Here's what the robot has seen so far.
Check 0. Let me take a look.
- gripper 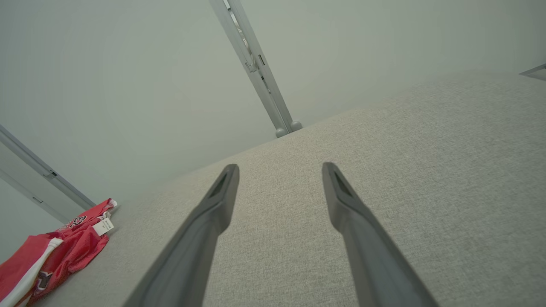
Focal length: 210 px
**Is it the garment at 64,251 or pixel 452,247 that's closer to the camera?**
pixel 452,247

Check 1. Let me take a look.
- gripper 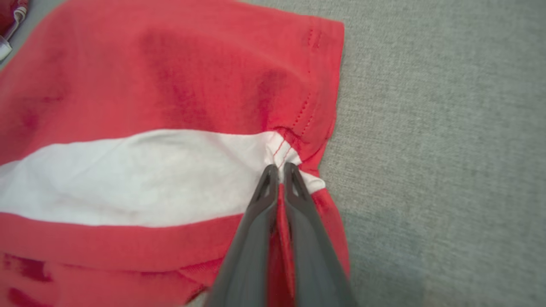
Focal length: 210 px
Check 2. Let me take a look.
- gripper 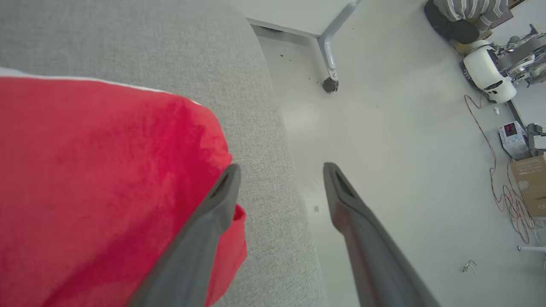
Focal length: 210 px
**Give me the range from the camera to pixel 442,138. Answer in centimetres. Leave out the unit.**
124.5

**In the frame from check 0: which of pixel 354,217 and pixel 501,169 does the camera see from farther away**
pixel 501,169

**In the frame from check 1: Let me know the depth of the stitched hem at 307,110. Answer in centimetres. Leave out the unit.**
10.1

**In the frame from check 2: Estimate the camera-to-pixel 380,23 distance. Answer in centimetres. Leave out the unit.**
130.3

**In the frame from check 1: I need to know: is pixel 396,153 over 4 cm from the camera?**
Yes.

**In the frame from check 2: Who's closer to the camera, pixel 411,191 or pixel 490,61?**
pixel 411,191

